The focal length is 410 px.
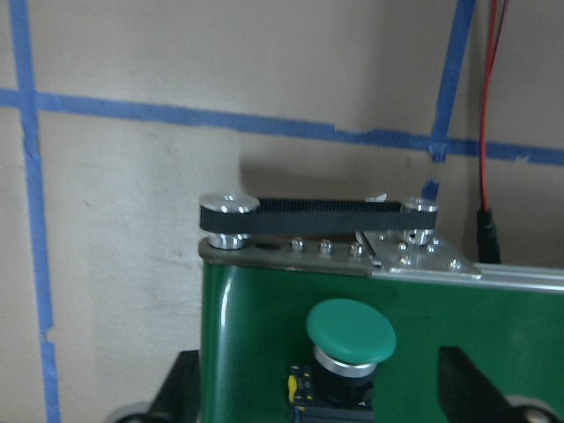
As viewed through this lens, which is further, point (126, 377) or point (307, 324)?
point (126, 377)

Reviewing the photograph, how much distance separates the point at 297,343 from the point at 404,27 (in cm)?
17.9

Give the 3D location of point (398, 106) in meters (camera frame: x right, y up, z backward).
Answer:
(0.066, 0.061, -0.239)

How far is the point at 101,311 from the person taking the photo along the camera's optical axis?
277mm

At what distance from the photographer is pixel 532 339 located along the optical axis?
0.20m

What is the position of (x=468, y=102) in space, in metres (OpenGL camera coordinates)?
(0.107, 0.063, -0.239)

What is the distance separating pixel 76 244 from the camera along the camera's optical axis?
26.3 centimetres

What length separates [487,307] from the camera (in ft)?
0.65

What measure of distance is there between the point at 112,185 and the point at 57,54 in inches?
3.10

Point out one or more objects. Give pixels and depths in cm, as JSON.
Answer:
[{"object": "green button", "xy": [350, 333], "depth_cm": 18.0}]

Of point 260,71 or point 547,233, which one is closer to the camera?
point 260,71

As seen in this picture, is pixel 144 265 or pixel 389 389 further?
pixel 144 265

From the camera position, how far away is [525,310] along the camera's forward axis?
0.647ft

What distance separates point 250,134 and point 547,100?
17.7 cm

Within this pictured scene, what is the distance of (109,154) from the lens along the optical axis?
24.5 centimetres

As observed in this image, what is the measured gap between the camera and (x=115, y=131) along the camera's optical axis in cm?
24.1

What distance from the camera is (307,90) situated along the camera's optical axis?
0.24 m

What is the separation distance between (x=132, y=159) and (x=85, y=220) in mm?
51
